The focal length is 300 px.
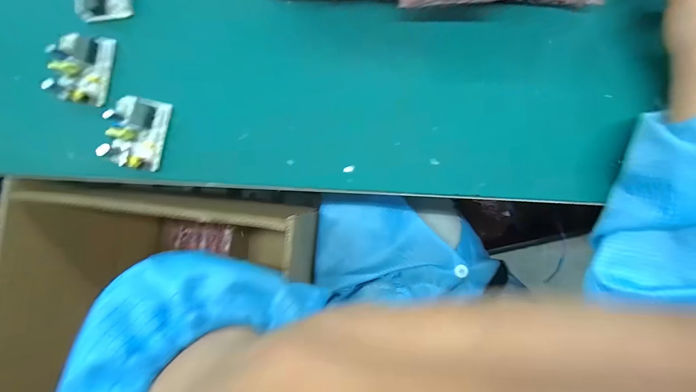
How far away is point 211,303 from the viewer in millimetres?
153

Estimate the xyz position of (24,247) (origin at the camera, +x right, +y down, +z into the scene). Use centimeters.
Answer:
(-47.2, 7.5, 44.0)

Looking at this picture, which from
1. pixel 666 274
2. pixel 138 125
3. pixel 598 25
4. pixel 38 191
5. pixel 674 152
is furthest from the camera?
pixel 38 191

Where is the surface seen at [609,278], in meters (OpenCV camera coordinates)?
(0.260, 0.082, 0.300)

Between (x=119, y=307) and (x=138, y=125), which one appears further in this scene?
(x=138, y=125)

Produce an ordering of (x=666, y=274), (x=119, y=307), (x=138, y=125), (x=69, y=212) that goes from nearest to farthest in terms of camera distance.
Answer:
1. (x=119, y=307)
2. (x=666, y=274)
3. (x=138, y=125)
4. (x=69, y=212)

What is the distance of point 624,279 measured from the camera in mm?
294

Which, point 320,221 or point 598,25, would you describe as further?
point 320,221

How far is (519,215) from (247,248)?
754 millimetres

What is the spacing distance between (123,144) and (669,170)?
1.836 ft

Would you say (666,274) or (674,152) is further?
(666,274)

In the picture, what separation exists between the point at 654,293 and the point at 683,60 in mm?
212

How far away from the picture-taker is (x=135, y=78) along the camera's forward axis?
1.209 feet

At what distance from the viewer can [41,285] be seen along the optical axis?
0.481 metres

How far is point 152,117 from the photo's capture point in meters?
0.361

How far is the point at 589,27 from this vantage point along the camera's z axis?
0.318 metres

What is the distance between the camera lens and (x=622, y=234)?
0.996ft

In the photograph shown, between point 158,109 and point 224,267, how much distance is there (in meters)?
0.295

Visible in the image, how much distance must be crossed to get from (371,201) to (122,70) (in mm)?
368

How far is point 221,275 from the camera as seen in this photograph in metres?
0.157

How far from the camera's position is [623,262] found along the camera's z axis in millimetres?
298

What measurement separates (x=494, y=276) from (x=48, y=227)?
719 mm

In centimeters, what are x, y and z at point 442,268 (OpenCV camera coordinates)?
(14.6, 11.1, 46.6)
